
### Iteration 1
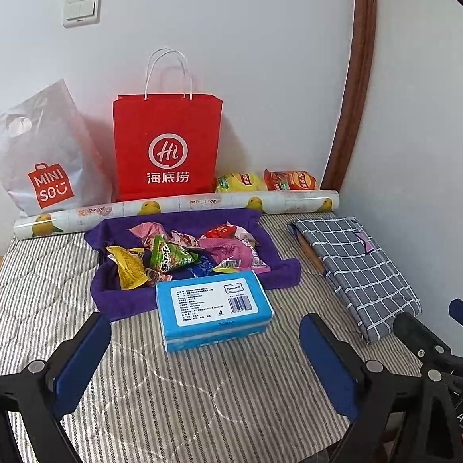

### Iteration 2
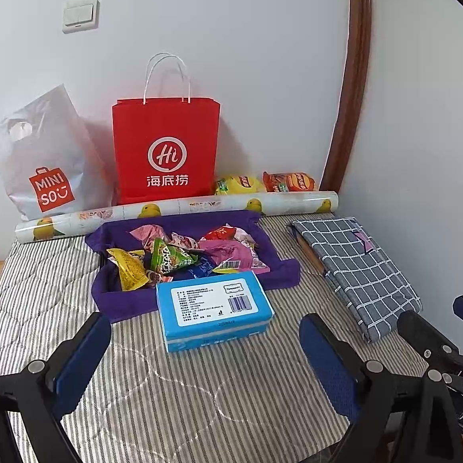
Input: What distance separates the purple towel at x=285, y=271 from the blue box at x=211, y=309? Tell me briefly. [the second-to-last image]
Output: Best guess: 0.176 m.
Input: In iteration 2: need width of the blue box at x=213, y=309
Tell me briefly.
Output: Approximately 0.100 m.
